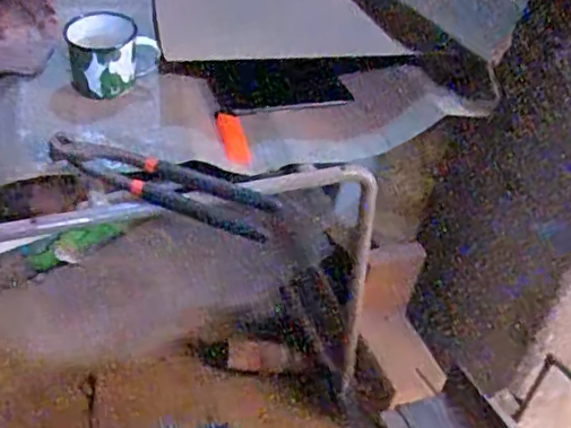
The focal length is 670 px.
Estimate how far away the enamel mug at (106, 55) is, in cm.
72.8
